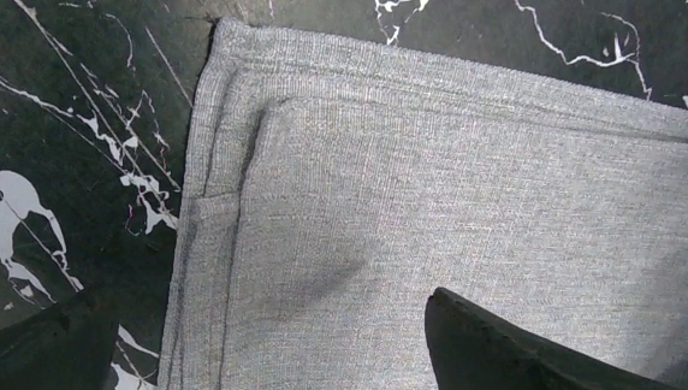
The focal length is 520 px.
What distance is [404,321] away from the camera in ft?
0.623

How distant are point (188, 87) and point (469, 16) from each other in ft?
0.286

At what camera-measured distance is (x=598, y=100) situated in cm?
19.1

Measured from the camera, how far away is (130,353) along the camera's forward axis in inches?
6.24

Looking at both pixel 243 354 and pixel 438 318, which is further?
pixel 243 354

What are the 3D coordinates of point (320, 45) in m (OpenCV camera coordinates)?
(-0.007, -0.042, 0.151)

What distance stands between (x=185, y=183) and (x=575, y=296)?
158 mm

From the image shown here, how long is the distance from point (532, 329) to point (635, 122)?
8.5cm

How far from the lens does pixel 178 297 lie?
15.9 centimetres

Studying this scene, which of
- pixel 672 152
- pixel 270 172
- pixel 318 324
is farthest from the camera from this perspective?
pixel 672 152

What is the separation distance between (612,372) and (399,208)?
3.66 inches

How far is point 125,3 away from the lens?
13.1 centimetres

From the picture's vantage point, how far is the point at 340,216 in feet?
0.555

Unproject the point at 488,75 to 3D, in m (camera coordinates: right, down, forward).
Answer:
(0.045, -0.037, 0.173)

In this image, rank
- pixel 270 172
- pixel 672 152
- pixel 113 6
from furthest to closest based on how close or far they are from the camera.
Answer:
1. pixel 672 152
2. pixel 270 172
3. pixel 113 6

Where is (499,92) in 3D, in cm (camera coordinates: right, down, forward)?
(4.9, -3.2, 17.6)

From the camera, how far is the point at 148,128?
14.2 cm

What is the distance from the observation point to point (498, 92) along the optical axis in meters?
0.176

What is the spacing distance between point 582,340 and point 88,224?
0.648ft

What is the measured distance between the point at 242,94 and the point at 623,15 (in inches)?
5.11

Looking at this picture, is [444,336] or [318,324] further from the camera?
[318,324]

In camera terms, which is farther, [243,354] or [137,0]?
[243,354]

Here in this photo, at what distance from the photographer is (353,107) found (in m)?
0.159
